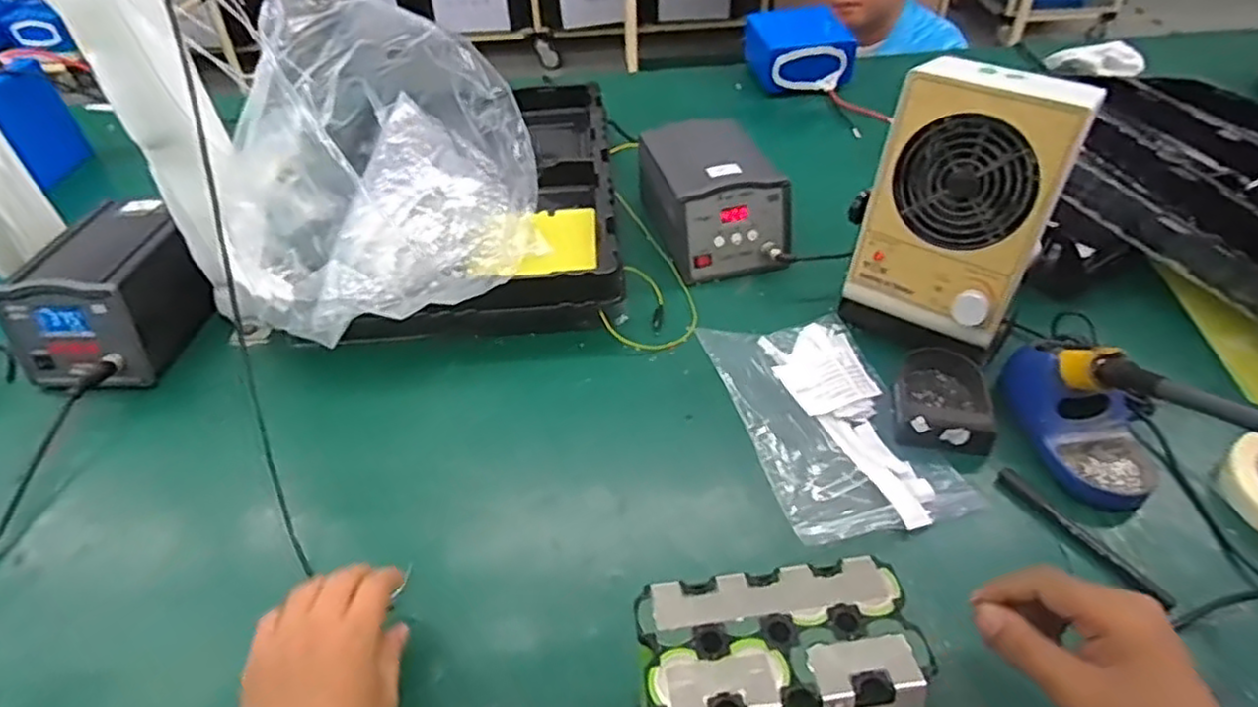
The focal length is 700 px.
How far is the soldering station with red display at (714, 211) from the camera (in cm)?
82.1
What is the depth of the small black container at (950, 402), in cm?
63.8
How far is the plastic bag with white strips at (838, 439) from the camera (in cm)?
61.8
